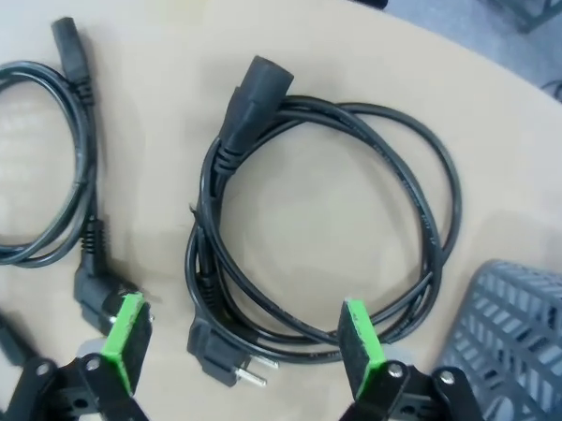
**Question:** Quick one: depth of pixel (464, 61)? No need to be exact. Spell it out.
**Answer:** eighteen centimetres

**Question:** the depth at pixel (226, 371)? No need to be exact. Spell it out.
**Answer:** seventeen centimetres

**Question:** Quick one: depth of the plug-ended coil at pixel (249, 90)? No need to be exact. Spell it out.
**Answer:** fifteen centimetres

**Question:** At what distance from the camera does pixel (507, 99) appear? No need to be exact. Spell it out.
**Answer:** nineteen centimetres

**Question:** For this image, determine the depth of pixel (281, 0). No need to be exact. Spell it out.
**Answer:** seventeen centimetres

